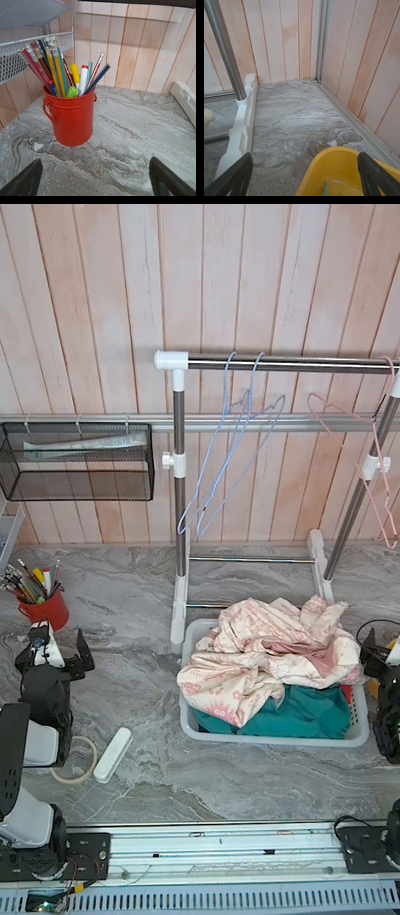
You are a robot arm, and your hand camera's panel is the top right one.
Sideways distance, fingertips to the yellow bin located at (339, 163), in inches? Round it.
right: 2

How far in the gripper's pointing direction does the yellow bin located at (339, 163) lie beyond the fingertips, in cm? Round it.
4

